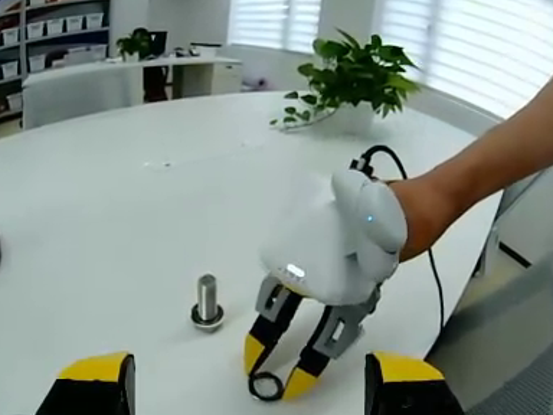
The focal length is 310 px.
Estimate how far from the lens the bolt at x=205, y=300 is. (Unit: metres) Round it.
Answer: 0.28 m
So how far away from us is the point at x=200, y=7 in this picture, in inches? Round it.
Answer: 157 in
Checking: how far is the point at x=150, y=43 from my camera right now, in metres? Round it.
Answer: 2.68 m
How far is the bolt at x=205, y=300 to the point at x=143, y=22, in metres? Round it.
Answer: 4.92 m
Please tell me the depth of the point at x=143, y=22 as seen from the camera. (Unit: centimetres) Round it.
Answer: 372 cm
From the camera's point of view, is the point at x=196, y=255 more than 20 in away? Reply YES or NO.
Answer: NO
